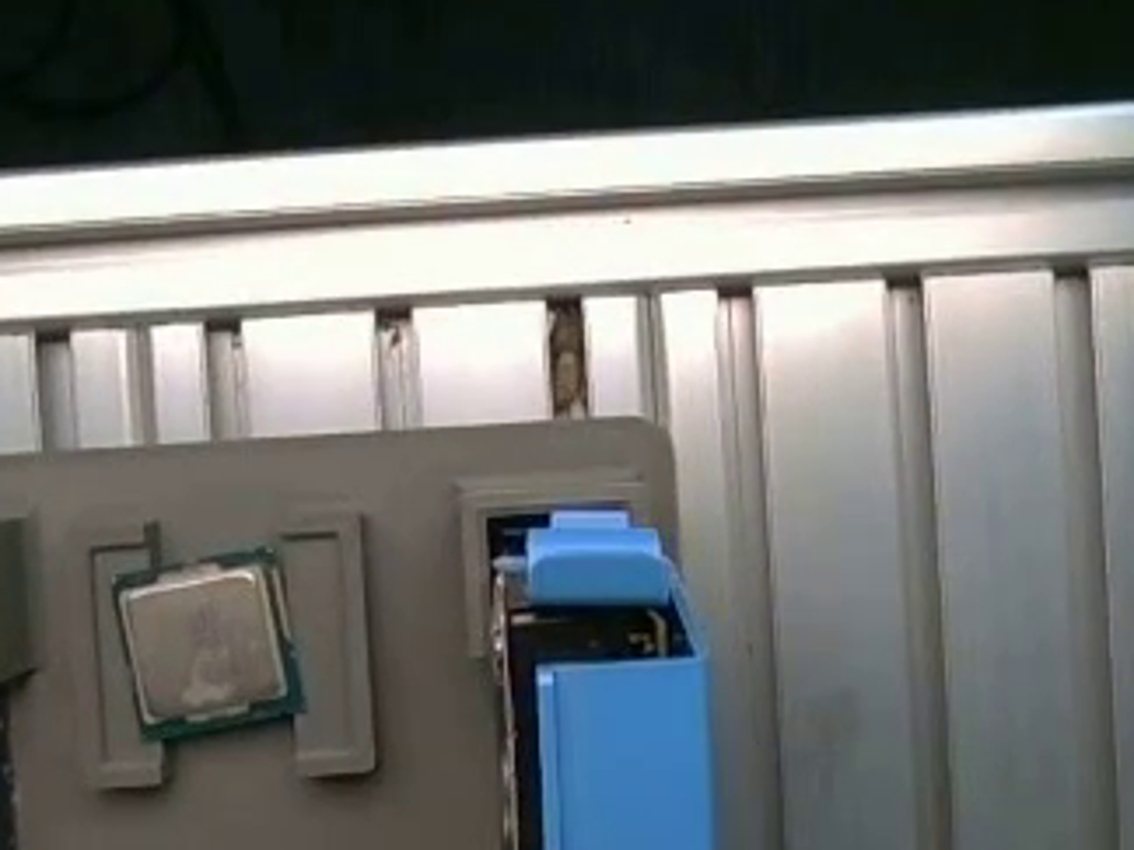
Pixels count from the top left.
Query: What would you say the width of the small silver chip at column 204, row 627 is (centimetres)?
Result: approx. 3.5 cm
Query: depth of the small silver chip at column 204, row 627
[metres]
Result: approx. 0.304 m
